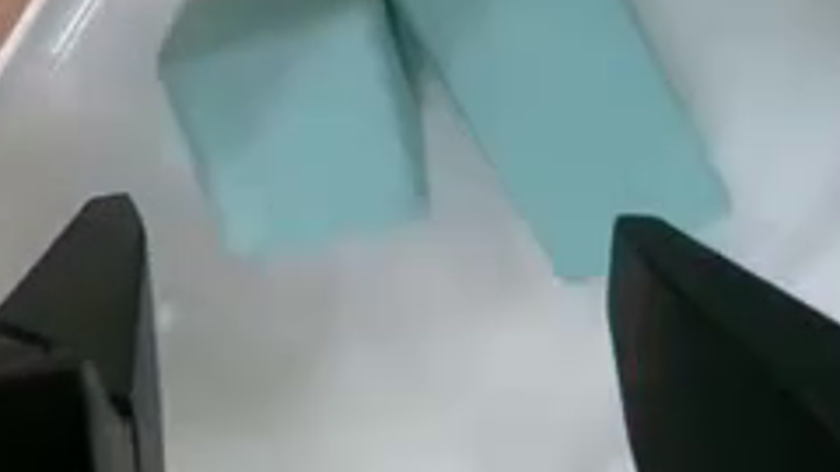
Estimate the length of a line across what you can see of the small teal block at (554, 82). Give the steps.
Real span ≈ 2.9 cm
Endpoints: (469, 126), (647, 35)
Span in the image = sqrt((647 - 469)^2 + (126 - 35)^2) = 200 px
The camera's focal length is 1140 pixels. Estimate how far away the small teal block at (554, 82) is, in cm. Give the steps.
Depth = focal length * real span / span in the image = 1140 * 2.9 / 200 = 16.5 cm
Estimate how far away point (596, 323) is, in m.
0.20
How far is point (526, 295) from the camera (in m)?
0.19
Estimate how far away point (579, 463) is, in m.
0.21
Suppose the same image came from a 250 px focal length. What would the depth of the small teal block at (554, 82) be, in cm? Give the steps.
Depth = focal length * real span / span in the image = 250 * 2.9 / 200 = 3.6 cm
